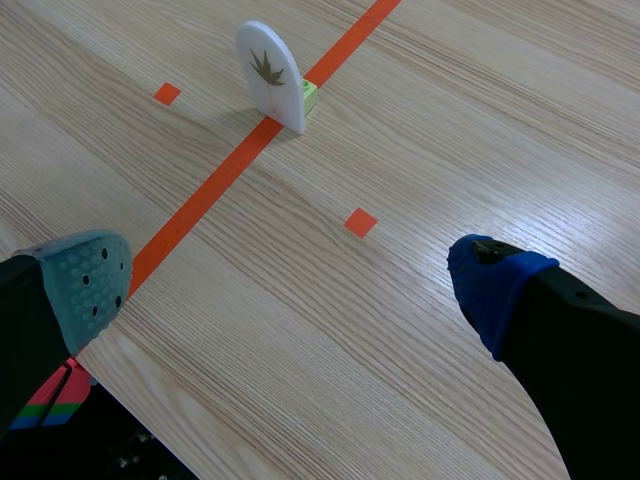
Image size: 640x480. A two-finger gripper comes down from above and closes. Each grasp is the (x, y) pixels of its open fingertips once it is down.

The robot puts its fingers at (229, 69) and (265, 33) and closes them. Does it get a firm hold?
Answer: Yes

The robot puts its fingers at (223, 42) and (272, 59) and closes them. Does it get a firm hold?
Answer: No

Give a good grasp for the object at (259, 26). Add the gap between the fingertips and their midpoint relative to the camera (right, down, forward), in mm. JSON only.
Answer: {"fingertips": [[226, 44], [310, 83]], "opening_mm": 75, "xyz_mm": [-42, -128, 284]}

